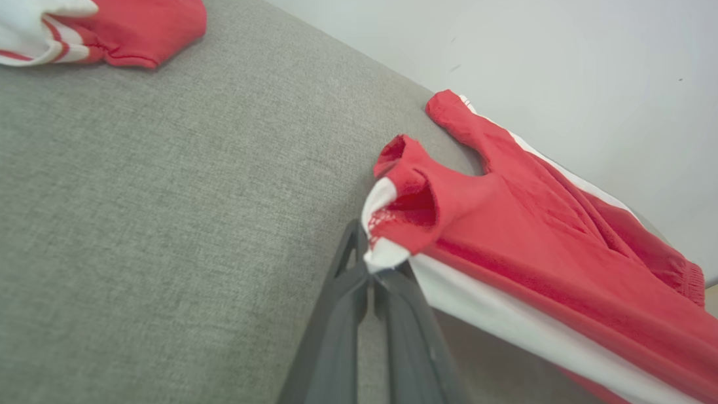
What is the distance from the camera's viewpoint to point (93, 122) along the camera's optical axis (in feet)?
0.44

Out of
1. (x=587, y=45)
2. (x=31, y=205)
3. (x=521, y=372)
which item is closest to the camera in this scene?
(x=31, y=205)

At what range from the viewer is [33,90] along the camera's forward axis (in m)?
0.13

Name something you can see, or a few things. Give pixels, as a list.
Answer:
- garment (434,206)

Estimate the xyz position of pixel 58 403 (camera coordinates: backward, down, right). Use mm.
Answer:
(-82, 57, -85)

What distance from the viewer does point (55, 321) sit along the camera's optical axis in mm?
91

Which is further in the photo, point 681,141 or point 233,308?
point 681,141

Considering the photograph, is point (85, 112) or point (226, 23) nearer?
point (85, 112)

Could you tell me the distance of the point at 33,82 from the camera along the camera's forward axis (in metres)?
0.13

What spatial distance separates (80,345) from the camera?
0.298ft

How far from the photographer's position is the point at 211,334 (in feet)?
0.35

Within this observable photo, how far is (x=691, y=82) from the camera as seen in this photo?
582 mm

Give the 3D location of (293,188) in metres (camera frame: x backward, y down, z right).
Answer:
(-0.162, -0.006, -0.033)

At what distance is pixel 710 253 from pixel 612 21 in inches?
35.60

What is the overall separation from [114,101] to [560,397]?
0.882ft

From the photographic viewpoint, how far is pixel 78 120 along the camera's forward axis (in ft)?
0.43

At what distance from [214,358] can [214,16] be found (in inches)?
9.60

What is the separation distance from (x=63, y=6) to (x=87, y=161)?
0.07 m
